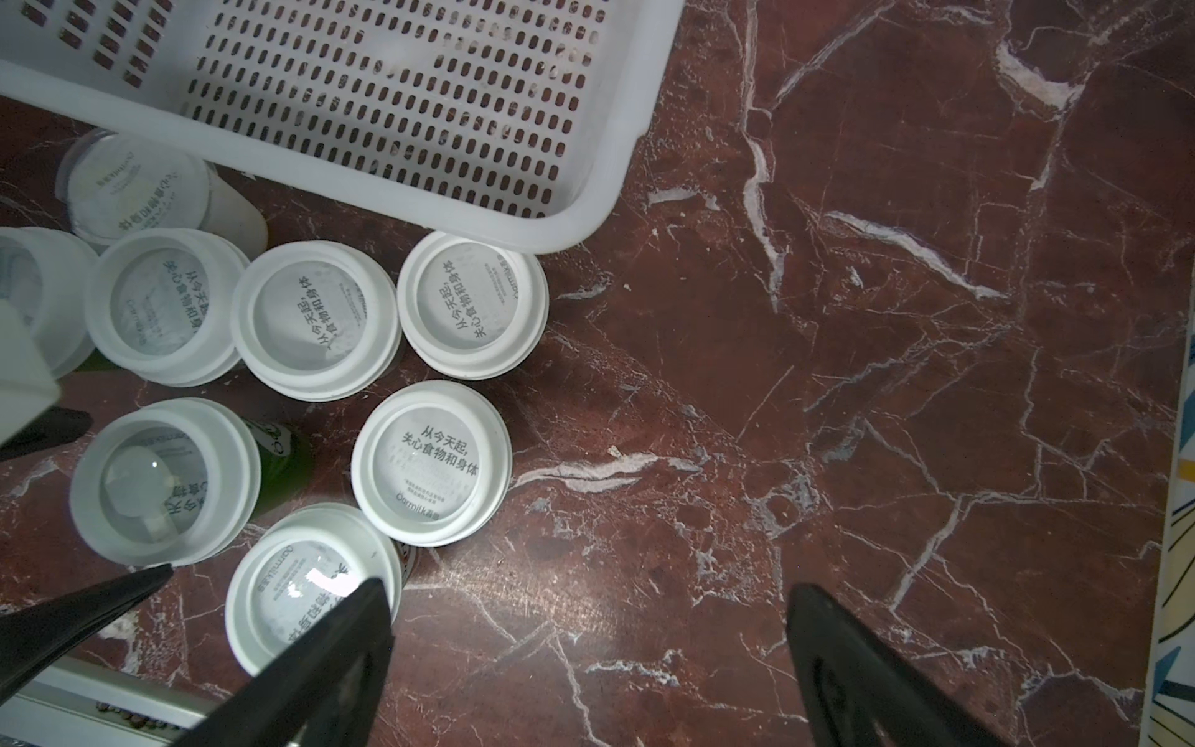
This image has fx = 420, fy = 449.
I'm curious how wide the yogurt lid at (433, 457) is. Answer in cm. Round it. Use a full sentence.

The yogurt lid at (433, 457) is roughly 7 centimetres across.

I want to know how far the yogurt lid at (433, 457) is from the camera. Answer in cm. Round it. Use a full sentence.

The camera is separated from the yogurt lid at (433, 457) by 20 centimetres.

